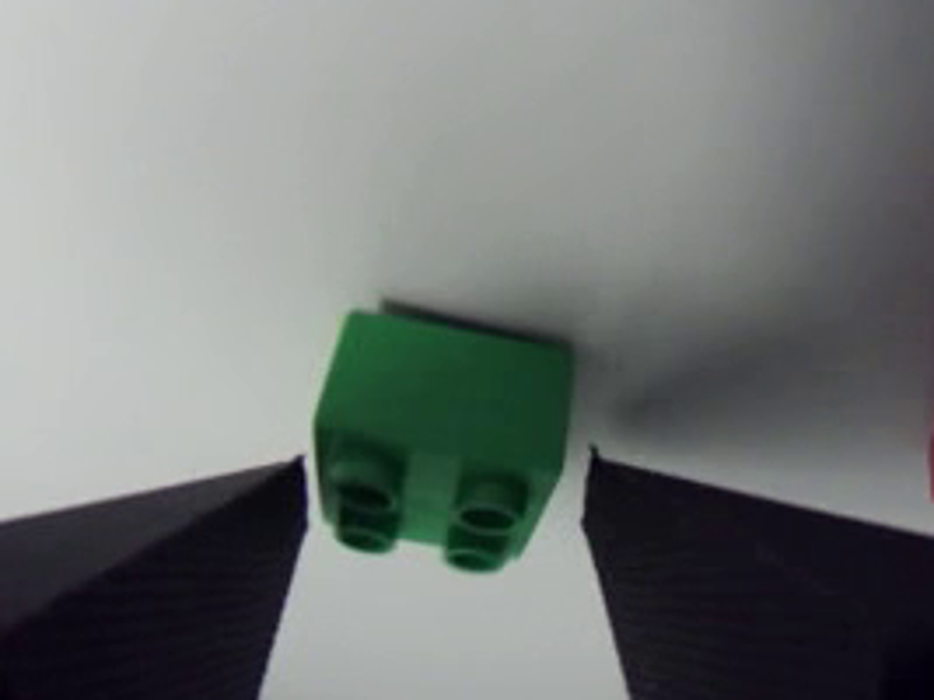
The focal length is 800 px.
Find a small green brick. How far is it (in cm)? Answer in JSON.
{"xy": [442, 421], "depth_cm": 9.9}
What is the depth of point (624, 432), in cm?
11.8
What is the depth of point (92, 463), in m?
0.20
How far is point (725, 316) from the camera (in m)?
0.10
